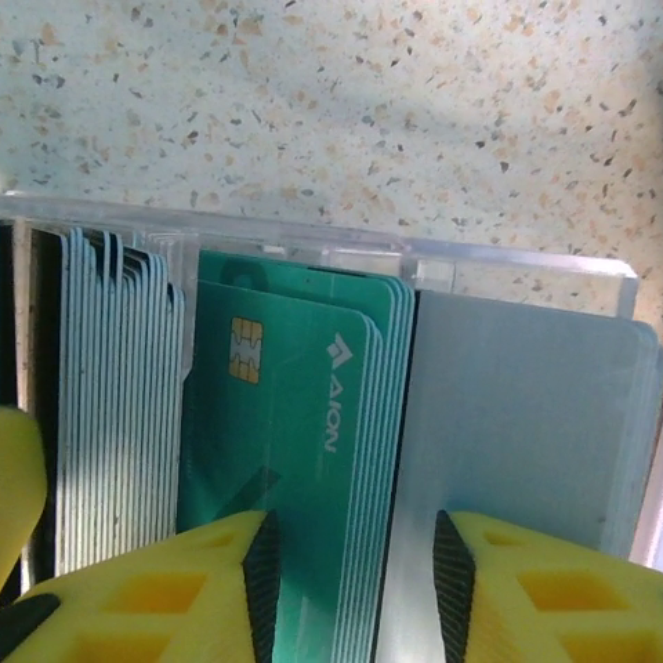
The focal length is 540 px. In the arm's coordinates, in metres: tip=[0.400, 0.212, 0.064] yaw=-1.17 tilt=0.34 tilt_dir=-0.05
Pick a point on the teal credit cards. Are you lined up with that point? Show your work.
Teal credit cards: pixel (305, 415)
Spot straight below the gripper: (356, 537)
Offset right in the picture ≈ -0.009 m
Offset up in the picture ≈ 0.023 m
Picture right, in the arm's axes = (cos(yaw), sin(yaw)) = (cos(-1.17), sin(-1.17)) = (0.390, -0.921)
Picture up, in the arm's axes = (-sin(yaw), cos(yaw)) = (0.921, 0.390)
Move = offset right · picture right + offset up · picture up = -0.009 · (0.390, -0.921) + 0.023 · (0.921, 0.390) = (0.018, 0.017) m
New position = tip + move = (0.400, 0.212) + (0.018, 0.017) = (0.418, 0.229) m
Length of the move = √(0.018² + 0.017²) = 0.025 m
Lined up (within 0.02 m)? 0.025 ≥ 0.02, so no
